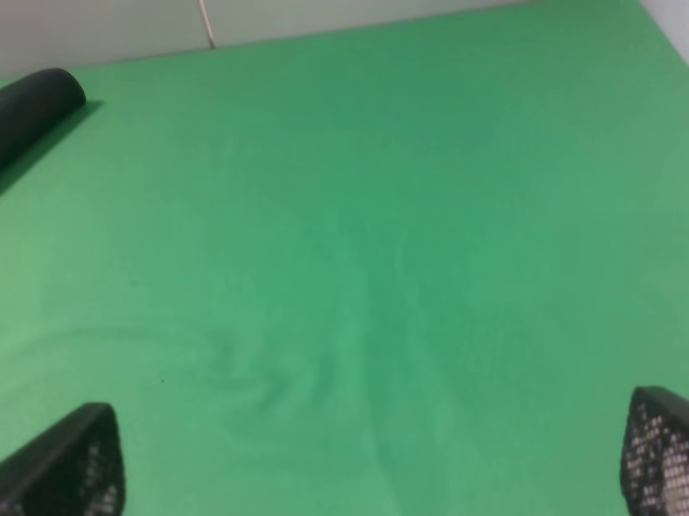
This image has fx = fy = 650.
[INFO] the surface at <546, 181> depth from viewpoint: 47 centimetres.
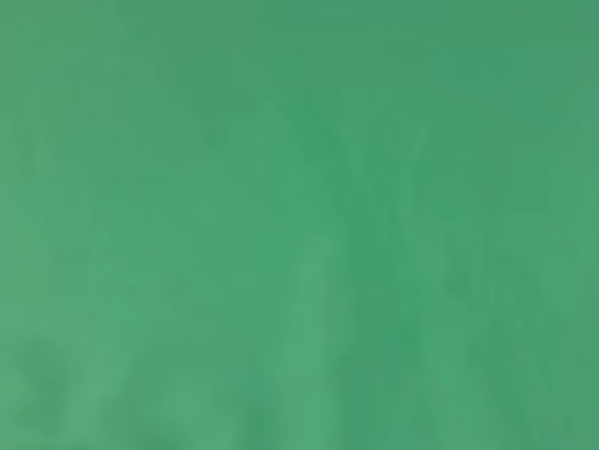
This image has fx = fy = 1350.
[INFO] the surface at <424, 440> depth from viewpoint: 38 centimetres.
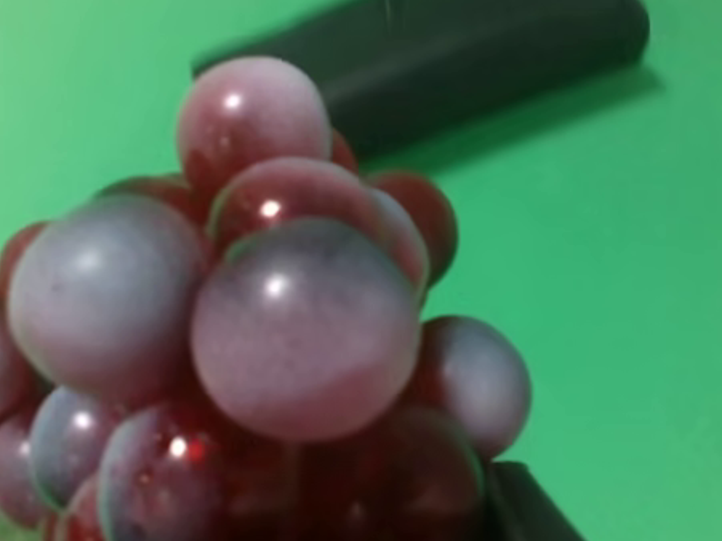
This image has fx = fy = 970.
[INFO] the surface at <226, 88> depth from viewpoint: 11 centimetres.
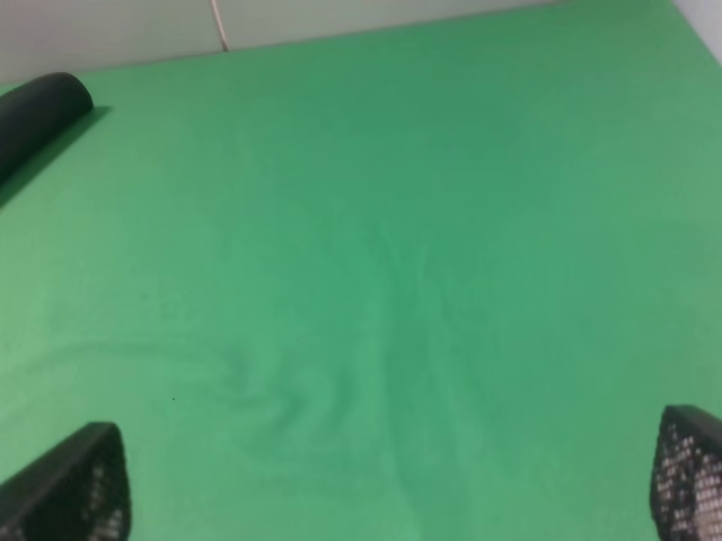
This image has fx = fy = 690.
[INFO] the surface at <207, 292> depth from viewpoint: 45 centimetres.
